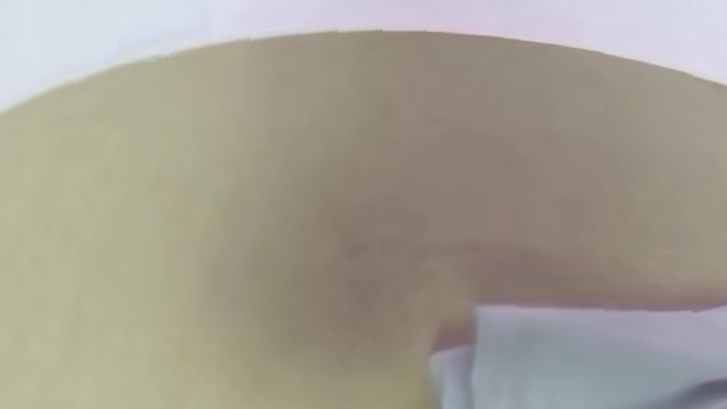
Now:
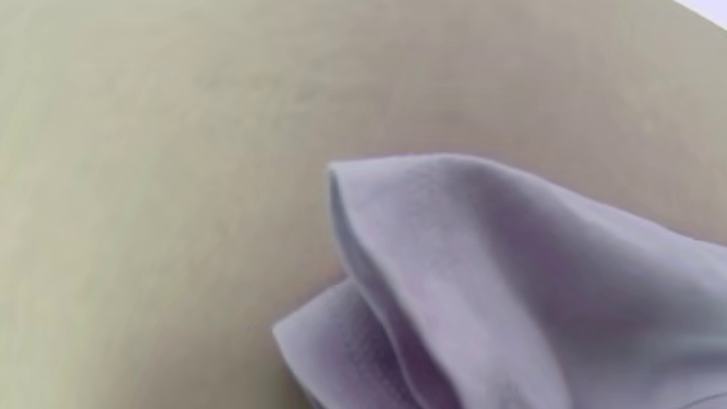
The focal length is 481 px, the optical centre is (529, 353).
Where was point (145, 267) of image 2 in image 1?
[343, 407]
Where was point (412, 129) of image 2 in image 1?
[493, 277]
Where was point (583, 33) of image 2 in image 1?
[592, 149]
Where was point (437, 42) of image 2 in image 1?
[491, 195]
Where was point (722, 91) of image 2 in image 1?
[706, 161]
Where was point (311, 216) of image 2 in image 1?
[445, 356]
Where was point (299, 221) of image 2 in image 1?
[438, 361]
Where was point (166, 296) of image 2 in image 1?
out of view
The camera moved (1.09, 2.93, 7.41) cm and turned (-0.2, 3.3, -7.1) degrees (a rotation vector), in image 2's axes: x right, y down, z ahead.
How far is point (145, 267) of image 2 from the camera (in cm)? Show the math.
In image 1: (343, 407)
Lens distortion: too large to triangulate
Estimated depth ≈ 8.2 cm
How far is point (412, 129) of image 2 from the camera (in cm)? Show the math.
In image 1: (493, 277)
Lens distortion: too large to triangulate
Estimated depth ≈ 12.2 cm
